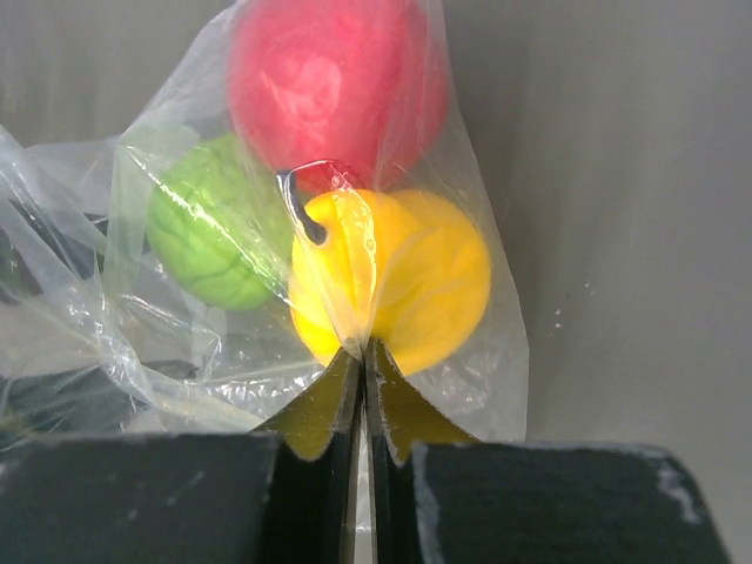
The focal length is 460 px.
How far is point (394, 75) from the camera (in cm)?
16.6
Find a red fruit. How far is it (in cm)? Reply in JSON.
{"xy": [335, 79], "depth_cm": 16.0}
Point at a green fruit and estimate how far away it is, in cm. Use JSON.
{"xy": [217, 222], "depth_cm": 19.2}
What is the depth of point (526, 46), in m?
0.180
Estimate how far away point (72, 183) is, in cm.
29.0
